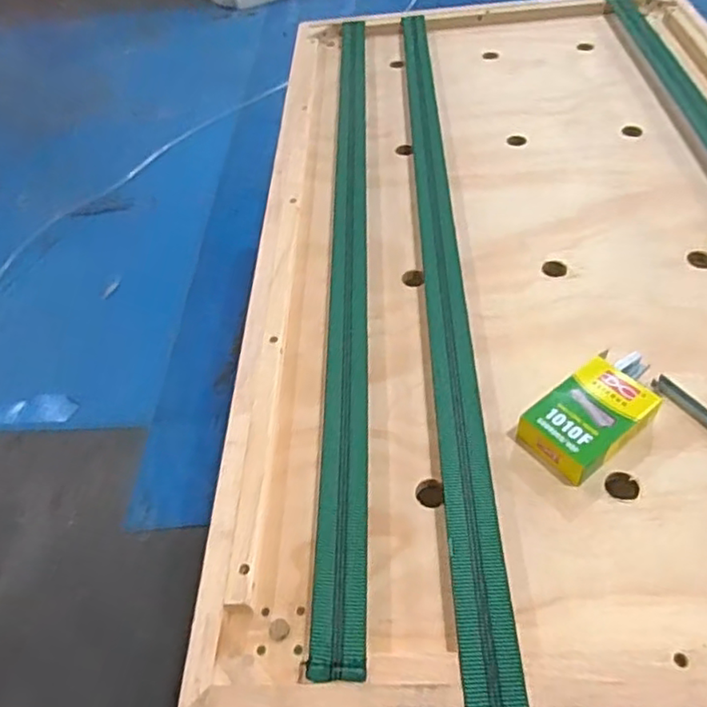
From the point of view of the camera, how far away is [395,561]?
52.4 centimetres

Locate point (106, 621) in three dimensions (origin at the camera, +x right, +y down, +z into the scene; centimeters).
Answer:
(-34.9, 37.9, 86.5)

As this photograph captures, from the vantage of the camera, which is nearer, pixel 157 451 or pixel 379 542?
pixel 379 542

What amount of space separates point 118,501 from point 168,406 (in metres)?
0.188

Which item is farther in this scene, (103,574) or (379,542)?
(103,574)

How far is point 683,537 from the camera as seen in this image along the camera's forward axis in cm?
51.4

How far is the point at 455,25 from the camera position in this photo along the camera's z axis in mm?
1183

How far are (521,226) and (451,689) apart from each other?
1.839ft

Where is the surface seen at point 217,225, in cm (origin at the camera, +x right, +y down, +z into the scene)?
(-30.5, -28.7, 137.7)

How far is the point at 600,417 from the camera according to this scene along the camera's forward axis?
0.555m

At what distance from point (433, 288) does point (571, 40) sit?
0.720 m

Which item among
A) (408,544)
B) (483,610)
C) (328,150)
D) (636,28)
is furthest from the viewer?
(636,28)

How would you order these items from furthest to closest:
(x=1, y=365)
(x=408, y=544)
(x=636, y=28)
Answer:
1. (x=1, y=365)
2. (x=636, y=28)
3. (x=408, y=544)

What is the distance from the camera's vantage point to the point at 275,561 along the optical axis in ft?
1.733

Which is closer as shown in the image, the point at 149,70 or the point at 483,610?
the point at 483,610

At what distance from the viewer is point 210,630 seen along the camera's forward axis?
47.6cm

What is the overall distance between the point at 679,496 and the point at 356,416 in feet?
0.970

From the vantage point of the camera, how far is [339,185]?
0.857m

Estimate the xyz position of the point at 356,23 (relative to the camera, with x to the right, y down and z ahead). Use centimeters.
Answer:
(0.5, -64.2, 119.0)

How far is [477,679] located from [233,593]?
0.201 m

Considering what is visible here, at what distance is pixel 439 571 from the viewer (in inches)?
20.14

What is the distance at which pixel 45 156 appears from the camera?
1676 mm

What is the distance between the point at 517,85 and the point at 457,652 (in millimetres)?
912
